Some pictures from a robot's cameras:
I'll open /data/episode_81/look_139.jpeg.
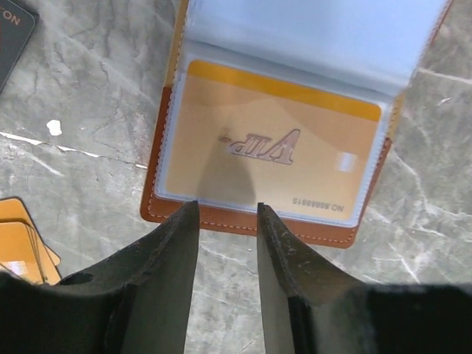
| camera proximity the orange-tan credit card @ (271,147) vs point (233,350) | orange-tan credit card @ (271,147) |
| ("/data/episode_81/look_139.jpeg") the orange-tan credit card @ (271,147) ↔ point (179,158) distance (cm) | 4 |
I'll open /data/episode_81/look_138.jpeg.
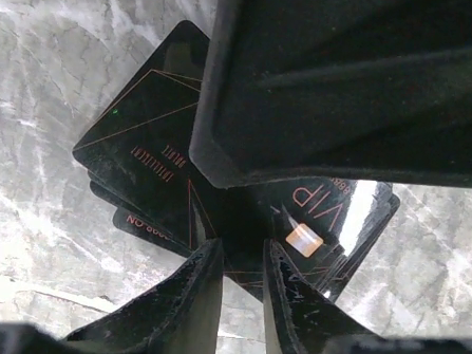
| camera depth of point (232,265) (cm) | 16 |
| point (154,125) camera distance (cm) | 14 |
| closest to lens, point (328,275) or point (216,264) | point (216,264) |
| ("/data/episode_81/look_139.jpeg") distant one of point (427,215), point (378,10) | point (427,215) |
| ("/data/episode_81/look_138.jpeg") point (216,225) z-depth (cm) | 15 |
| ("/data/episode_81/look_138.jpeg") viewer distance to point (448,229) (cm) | 16 |
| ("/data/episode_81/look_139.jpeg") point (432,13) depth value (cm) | 14 |
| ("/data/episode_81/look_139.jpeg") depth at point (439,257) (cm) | 22 |
